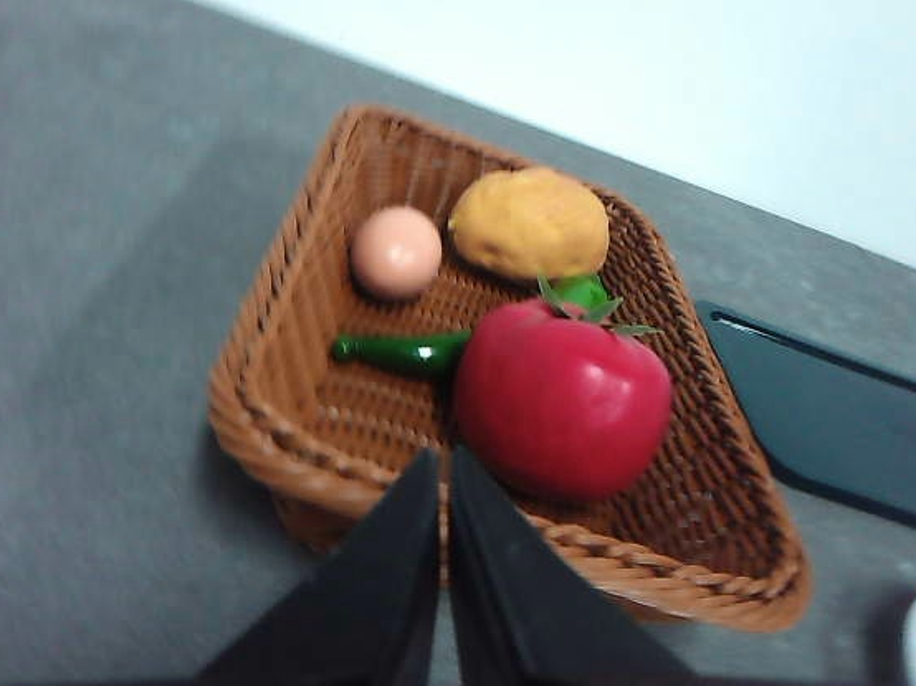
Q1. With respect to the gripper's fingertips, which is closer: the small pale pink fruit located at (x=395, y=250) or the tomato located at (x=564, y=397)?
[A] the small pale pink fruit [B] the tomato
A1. [B] the tomato

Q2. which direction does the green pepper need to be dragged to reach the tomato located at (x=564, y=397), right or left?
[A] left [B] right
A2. [B] right

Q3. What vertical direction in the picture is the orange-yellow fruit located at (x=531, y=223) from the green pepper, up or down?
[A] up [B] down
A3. [A] up

